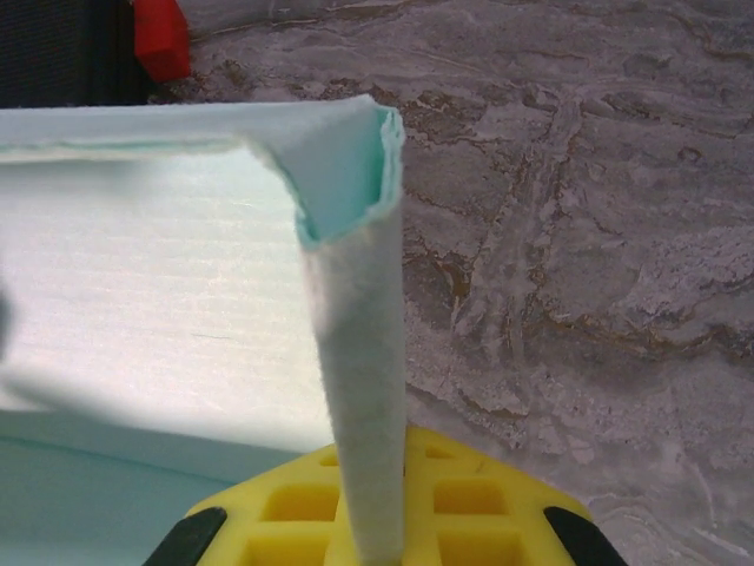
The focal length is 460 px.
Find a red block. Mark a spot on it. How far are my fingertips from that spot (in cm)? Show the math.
Where the fingertips would meet: at (383, 457), depth ≈ 9.3 cm
Red block: at (160, 38), depth ≈ 34.1 cm
Forward = object depth - fingertip depth = 34.1 - 9.3 = 24.8 cm
Right of the fingertips ≈ -16.4 cm
Down from the fingertips ≈ -21.9 cm
Straight-line distance = √(forward² + right² + down²) = √(24.8² + (-16.4)² + (-21.9)²) = 36.9 cm
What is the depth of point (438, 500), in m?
0.07
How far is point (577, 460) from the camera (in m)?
0.25
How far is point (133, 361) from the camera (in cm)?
10.2
